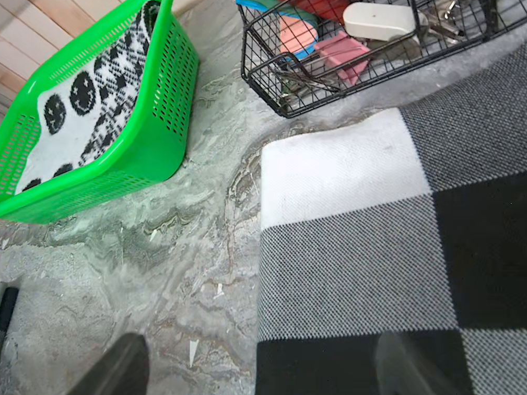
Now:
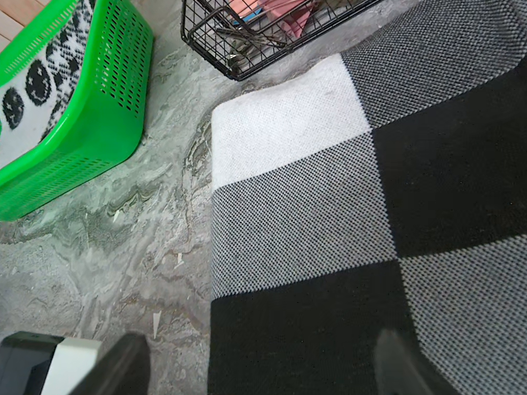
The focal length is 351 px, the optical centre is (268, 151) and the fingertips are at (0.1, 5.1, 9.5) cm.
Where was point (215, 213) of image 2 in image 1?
[264, 252]
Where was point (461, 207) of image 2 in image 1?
out of view
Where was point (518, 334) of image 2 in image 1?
out of view
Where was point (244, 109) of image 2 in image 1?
[297, 151]
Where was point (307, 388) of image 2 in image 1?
out of view
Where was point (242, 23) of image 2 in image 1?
[298, 65]
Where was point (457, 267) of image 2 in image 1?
[522, 347]
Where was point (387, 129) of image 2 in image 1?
[449, 194]
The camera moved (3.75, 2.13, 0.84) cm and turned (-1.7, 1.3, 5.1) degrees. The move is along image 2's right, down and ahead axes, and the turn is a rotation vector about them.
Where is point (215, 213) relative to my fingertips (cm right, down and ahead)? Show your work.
Match in image 1: (264, 252)
Lens distortion: small
Corrected for the turn = (264, 252) rotated by (1.7, -1.3, -5.1) degrees = (265, 241)
Disparity in x = 265 - 215 = 50 px
Pixels from centre = 265 - 268 = -3 px
Depth = (focal length * move right - pixels from centre * move ahead) / disparity = (351 * 3.75 - (-3) * 0.84) / 50 = (1316.25 - (-2.52)) / 50 = 1318.77 / 50 = 26.4 cm
Right of the camera ~ -4.0 cm
Down from the camera ~ 4.3 cm
Offset = (right, down, depth) - fingertips = (-4.0, 4.3, 26.4) - (0.1, 5.1, 9.5) = (-4.1, -0.8, 16.9) cm
If I closed now, would that point be between the fingertips? no
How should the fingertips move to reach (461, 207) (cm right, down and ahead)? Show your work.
Match in image 1: out of view, so can't triangulate
Estimated depth ~ 17.7 cm
Right of the camera ~ 9.7 cm
Down from the camera ~ 2.6 cm
Offset = (right, down, depth) - fingertips = (9.7, 2.6, 17.7) - (0.1, 5.1, 9.5) = (9.6, -2.5, 8.2) cm
If I closed now, would that point be between the fingertips? no
